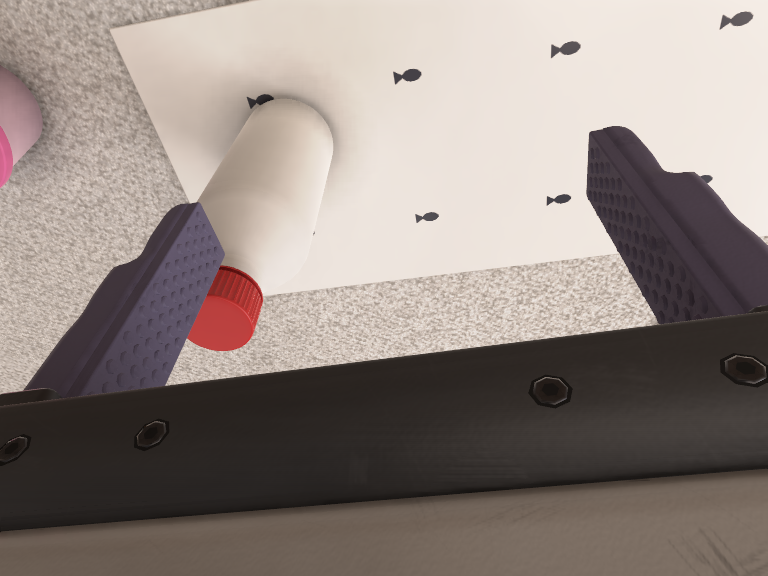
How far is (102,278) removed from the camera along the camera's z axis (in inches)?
20.50

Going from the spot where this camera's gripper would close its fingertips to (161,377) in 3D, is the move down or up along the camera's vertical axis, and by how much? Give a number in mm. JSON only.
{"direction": "down", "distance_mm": 48}

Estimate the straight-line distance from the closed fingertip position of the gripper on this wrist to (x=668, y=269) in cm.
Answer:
7.9

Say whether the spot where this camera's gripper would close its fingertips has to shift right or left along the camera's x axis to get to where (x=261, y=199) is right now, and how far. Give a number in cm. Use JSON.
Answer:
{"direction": "left", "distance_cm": 6.9}

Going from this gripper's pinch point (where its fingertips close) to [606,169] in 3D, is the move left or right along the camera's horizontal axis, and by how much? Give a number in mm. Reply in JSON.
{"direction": "right", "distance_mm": 52}

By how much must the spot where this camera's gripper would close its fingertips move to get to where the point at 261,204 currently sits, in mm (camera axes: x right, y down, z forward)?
(-69, -19, 131)

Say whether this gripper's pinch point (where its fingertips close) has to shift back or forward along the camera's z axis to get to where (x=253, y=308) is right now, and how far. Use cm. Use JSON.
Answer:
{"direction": "forward", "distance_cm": 10.1}

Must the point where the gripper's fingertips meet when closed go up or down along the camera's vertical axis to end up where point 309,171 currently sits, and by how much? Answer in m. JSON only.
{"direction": "up", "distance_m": 0.050}

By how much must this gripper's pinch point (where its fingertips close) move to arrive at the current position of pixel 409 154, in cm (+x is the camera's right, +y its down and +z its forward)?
(1.9, -8.4, 27.4)

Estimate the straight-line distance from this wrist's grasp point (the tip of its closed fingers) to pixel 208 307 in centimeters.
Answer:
13.0

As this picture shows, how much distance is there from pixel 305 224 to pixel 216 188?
0.174ft

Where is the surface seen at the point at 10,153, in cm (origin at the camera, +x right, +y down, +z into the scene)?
(-26.8, -9.7, 36.8)

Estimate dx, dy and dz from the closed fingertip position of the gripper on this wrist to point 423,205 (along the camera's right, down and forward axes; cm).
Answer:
(3.3, -4.7, 30.4)

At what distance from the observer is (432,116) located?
15.91 inches

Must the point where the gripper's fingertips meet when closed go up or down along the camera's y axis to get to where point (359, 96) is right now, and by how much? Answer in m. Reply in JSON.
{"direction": "up", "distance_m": 0.121}

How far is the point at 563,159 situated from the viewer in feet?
1.391

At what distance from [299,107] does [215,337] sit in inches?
8.22

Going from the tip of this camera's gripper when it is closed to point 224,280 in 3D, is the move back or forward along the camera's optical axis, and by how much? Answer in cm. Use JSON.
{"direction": "forward", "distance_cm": 9.7}

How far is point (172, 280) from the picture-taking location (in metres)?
0.132

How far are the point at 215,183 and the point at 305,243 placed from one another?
61mm
